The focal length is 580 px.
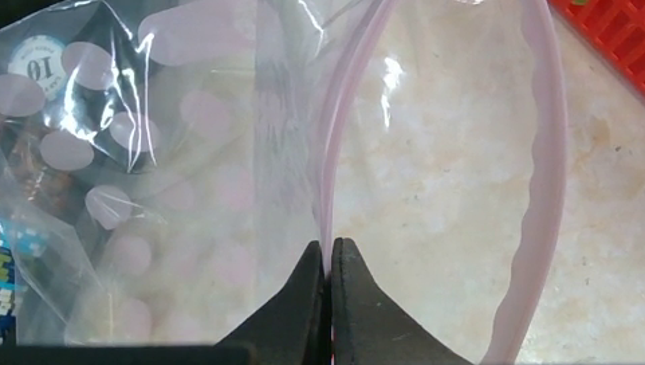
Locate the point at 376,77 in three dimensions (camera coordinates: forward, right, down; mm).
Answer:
(404, 38, -74)

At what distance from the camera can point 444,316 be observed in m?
0.365

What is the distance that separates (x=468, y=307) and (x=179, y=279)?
182mm

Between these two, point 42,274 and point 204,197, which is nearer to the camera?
point 42,274

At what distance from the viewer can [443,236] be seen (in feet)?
1.238

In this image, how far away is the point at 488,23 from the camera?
0.414 metres

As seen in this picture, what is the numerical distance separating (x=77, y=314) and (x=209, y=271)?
3.17 inches

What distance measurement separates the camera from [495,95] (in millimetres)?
401

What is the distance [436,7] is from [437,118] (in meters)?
0.085

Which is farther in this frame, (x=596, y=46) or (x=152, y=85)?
(x=596, y=46)

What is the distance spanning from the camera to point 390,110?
1.305 ft

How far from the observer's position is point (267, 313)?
0.094 meters

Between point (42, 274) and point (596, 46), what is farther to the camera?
point (596, 46)

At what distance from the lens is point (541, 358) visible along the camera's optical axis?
0.359 m

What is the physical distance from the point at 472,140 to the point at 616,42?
4.39 inches

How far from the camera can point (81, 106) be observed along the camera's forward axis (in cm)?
34.4

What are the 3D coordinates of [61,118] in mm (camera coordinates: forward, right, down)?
(342, -154, -38)

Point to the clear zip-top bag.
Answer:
(199, 125)
